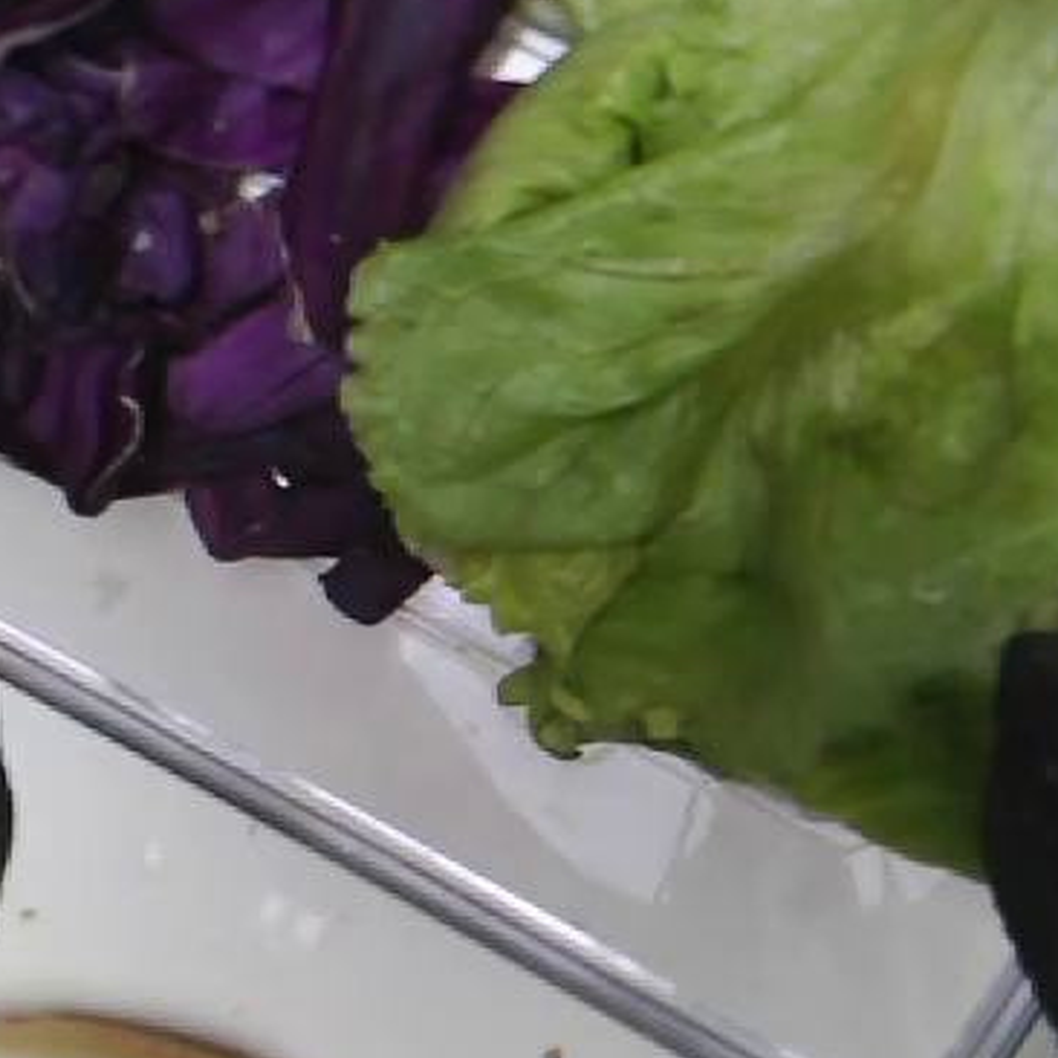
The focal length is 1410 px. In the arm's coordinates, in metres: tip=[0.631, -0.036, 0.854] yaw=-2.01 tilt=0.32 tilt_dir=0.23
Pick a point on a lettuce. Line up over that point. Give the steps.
Lettuce: pixel (868, 336)
Going straight down, the gripper lands at: (569, 597)
Gap right in the picture ≈ 0.032 m
Gap up in the picture ≈ 0.030 m
Picture right, in the arm's axes = (cos(yaw), sin(yaw)) = (cos(-2.01), sin(-2.01)) = (-0.425, -0.905)
Picture up, in the arm's axes = (-sin(yaw), cos(yaw)) = (0.905, -0.425)
Move = gap right * picture right + gap up * picture up = 0.032 * (-0.425, -0.905) + 0.030 * (0.905, -0.425) = (0.014, -0.042) m
Target = tip + move = (0.631, -0.036) + (0.014, -0.042) = (0.645, -0.078) m
Length of the move = sqrt(0.014^2 + (-0.042)^2) = 0.044 m
Lined up to begin with (within 0.02 m)? 0.044 >= 0.02, so no
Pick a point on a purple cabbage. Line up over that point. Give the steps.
Purple cabbage: pixel (119, 105)
Going straight down, the gripper lands at: (569, 597)
Gap right in the picture ≈ -0.057 m
Gap up in the picture ≈ 0.056 m
Picture right, in the arm's axes = (cos(yaw), sin(yaw)) = (cos(-2.01), sin(-2.01)) = (-0.425, -0.905)
Picture up, in the arm's axes = (-sin(yaw), cos(yaw)) = (0.905, -0.425)
Move = gap right * picture right + gap up * picture up = -0.057 * (-0.425, -0.905) + 0.056 * (0.905, -0.425) = (0.075, 0.028) m
Target = tip + move = (0.631, -0.036) + (0.075, 0.028) = (0.706, -0.008) m
Length of the move = sqrt(0.075^2 + 0.028^2) = 0.080 m
Lined up to begin with (within 0.02 m)? 0.080 >= 0.02, so no
